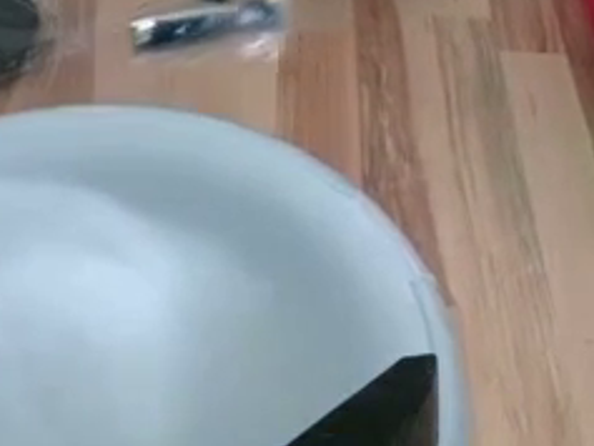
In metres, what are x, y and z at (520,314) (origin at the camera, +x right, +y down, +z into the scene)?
(0.105, 0.043, 0.371)

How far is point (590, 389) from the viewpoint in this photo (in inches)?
13.63

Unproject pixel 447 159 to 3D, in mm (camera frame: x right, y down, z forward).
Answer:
(81, -34, 432)

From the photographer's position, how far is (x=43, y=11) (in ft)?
1.61

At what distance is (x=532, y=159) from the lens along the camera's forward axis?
0.43 m

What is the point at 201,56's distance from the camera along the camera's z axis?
1.557 ft

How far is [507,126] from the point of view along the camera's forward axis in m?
0.45

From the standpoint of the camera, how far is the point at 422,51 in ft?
1.59

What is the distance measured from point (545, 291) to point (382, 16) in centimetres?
21.3

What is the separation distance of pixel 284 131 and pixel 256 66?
0.171 ft

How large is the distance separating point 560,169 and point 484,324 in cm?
11.3

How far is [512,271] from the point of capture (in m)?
0.39

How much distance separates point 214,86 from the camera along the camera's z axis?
1.507ft

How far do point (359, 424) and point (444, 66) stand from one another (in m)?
0.42

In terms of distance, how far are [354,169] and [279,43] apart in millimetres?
101

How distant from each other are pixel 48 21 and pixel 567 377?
33.8cm

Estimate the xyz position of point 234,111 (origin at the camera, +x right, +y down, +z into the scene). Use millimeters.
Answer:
(-30, -59, 448)

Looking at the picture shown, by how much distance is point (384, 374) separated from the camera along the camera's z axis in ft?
0.32
